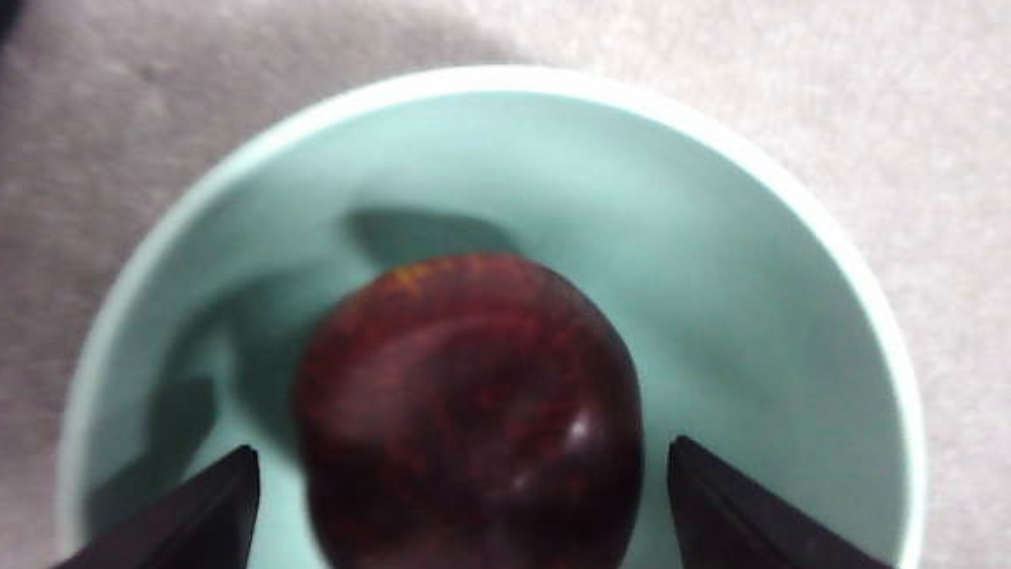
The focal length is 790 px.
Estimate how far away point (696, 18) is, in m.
0.165
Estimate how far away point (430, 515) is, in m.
0.107
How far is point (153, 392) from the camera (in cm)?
12.1
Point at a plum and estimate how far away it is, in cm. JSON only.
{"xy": [470, 449], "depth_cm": 10.6}
